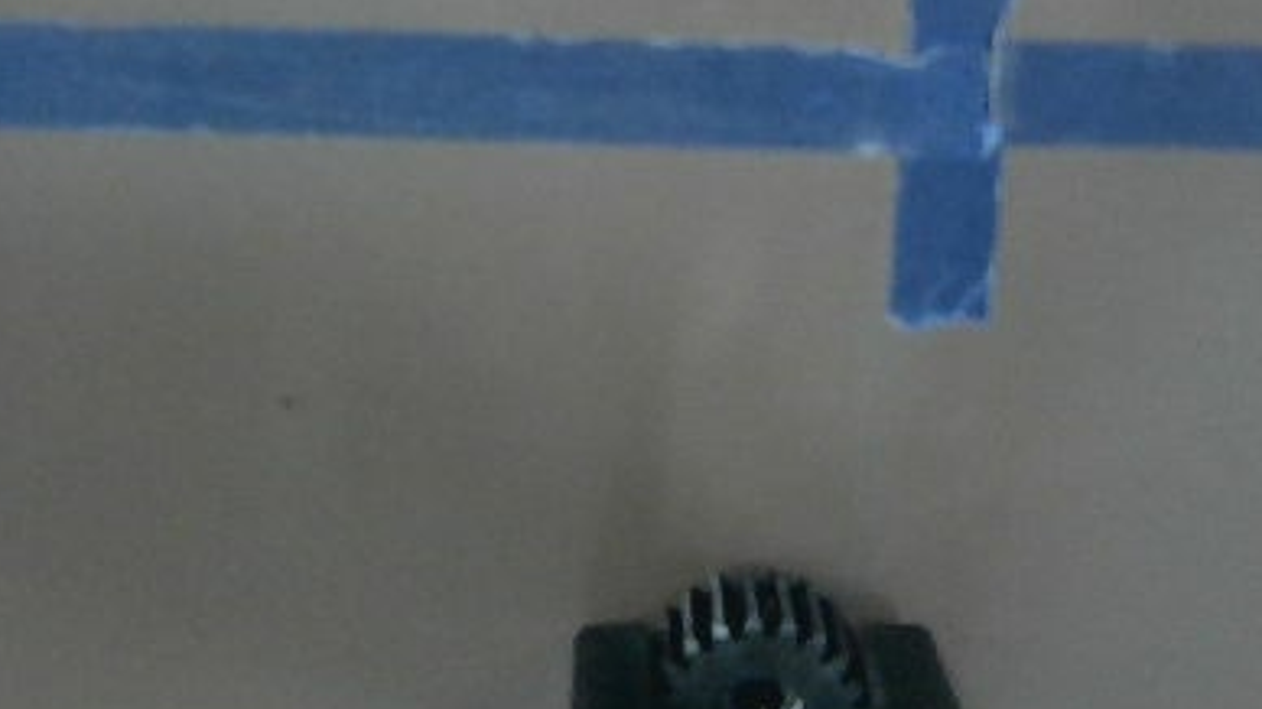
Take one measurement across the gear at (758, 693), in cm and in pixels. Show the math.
Physical size ~ 1.9 cm
Edge pixels: (666, 698), (867, 689)
Size in the image = sqrt((867 - 666)**2 + (698 - 689)**2) = 201 px
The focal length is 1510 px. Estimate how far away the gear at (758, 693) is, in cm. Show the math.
Distance from the camera = focal length * physical size / size in the image = 1510 * 1.9 / 201 = 14.3 cm
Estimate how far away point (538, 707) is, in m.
0.16
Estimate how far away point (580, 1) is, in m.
0.14
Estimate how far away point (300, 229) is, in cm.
14.4
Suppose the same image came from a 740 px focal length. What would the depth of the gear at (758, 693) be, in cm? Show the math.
Distance from the camera = focal length * physical size / size in the image = 740 * 1.9 / 201 = 7.0 cm
